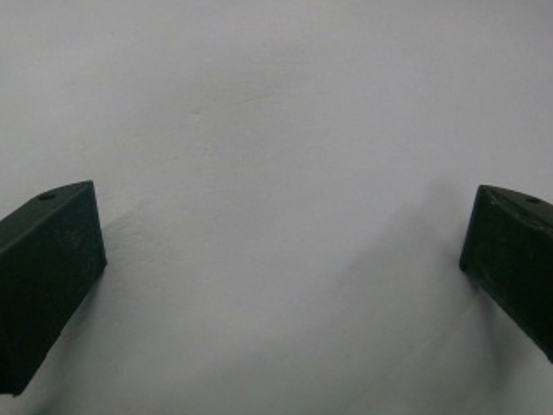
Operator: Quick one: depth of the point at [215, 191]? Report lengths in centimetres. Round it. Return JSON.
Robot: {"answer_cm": 11}
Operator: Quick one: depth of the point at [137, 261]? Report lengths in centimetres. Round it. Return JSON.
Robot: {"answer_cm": 10}
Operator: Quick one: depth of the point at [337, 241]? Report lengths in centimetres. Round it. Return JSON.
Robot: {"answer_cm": 10}
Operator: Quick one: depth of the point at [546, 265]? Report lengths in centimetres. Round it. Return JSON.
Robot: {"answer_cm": 7}
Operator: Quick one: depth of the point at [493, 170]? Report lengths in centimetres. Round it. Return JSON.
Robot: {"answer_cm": 12}
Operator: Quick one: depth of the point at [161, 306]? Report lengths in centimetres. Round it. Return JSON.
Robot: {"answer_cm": 9}
